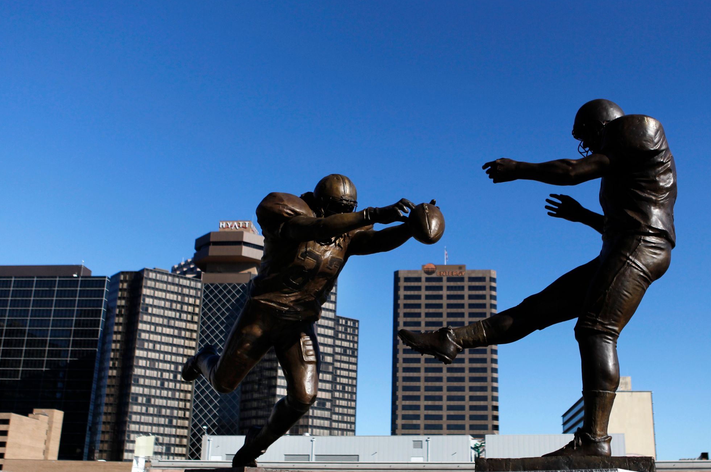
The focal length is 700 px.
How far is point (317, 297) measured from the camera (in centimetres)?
634

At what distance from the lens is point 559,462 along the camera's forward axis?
4.16 m

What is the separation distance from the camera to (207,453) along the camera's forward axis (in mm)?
74085

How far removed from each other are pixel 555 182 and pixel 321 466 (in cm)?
6342

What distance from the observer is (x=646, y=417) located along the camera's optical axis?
78.8 meters

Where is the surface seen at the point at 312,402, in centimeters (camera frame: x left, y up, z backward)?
(39, -153, -643)

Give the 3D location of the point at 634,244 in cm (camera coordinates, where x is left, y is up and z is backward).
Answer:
(-188, -6, -471)

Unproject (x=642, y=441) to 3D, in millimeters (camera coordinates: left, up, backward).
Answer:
(-31893, -22836, -77603)

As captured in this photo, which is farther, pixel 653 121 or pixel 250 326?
pixel 250 326

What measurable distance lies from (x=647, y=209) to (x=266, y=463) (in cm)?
6109

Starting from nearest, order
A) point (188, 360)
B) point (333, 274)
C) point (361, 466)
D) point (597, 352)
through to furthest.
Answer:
1. point (597, 352)
2. point (333, 274)
3. point (188, 360)
4. point (361, 466)

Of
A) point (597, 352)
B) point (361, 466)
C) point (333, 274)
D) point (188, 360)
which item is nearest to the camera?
point (597, 352)

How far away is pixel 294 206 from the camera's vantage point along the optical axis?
597cm

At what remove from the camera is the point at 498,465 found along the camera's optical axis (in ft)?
14.1

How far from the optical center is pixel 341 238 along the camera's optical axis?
6.39m

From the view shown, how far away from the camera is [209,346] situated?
24.5ft

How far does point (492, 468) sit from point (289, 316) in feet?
8.26

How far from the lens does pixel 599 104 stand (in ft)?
17.2

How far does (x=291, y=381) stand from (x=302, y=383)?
4.0 inches

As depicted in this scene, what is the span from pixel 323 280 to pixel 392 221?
44.1 inches

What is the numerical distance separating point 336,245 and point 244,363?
137cm

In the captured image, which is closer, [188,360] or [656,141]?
[656,141]
